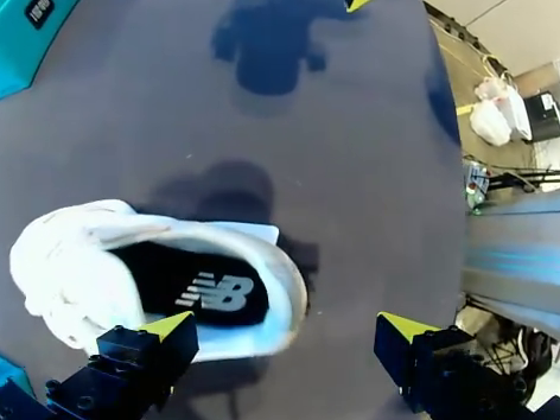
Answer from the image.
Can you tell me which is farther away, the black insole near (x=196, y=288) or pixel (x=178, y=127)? Pixel (x=178, y=127).
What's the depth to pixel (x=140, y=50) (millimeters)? Approximately 222 mm.
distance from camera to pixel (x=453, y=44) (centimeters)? Approximately 138.8 cm.
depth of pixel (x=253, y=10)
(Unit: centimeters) Approximately 25.1 cm.
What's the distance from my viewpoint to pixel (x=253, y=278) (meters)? Approximately 0.194 m.
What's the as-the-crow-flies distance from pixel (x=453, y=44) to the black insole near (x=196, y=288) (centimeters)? Approximately 244.5 cm.
